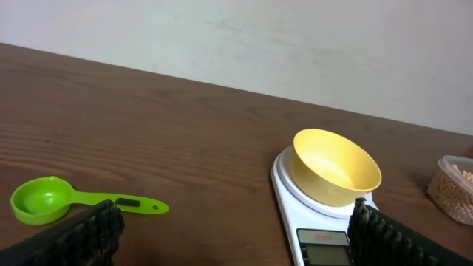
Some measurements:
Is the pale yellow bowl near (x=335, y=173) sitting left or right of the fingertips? Pretty sure it's right.
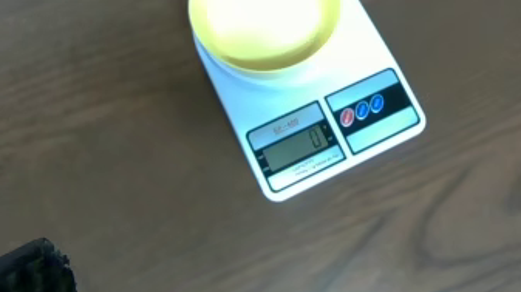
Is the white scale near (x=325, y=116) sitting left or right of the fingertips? Pretty sure it's right.
